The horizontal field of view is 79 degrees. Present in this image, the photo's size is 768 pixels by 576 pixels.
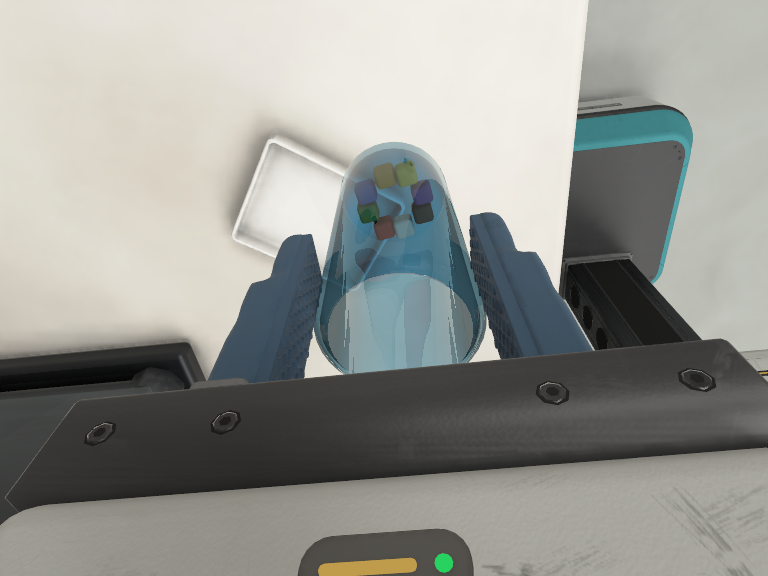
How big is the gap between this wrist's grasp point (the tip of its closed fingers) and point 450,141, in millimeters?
368

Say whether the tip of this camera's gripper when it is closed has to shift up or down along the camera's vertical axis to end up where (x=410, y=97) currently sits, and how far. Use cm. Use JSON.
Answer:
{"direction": "up", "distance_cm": 17.9}

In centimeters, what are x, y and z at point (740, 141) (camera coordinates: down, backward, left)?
(-42.1, -133.9, -102.3)

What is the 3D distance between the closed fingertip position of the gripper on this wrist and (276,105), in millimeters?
375

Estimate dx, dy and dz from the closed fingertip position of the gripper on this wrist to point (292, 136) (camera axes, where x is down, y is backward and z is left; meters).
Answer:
(-0.147, -0.330, 0.100)

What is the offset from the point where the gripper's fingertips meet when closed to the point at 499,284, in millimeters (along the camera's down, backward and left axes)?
(13, 44, -26)

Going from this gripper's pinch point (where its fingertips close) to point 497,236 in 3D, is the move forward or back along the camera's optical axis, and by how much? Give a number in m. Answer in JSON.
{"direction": "back", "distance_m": 0.024}

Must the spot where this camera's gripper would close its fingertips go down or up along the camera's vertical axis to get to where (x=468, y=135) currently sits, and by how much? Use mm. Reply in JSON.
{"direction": "up", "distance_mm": 148}

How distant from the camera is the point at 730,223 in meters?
1.48

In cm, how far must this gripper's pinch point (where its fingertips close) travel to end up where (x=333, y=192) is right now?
37.6

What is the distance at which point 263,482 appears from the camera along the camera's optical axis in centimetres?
6.4

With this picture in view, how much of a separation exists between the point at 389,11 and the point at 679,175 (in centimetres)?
97.9

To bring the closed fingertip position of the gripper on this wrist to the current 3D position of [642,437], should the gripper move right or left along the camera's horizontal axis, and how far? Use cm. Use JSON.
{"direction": "right", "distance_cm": 3.1}

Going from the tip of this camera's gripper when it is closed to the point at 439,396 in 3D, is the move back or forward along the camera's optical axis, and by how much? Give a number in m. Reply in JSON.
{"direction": "back", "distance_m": 0.091}

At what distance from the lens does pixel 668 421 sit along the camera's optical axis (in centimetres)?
6.3

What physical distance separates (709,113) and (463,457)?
160.7 cm

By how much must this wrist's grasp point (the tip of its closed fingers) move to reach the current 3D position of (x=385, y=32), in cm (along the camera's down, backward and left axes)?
(-22.8, -27.7, 0.2)

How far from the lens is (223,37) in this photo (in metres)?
0.44

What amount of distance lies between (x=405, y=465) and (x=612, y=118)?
1.24m

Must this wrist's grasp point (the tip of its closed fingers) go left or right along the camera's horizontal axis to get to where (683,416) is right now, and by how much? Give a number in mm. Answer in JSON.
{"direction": "right", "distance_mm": 37}
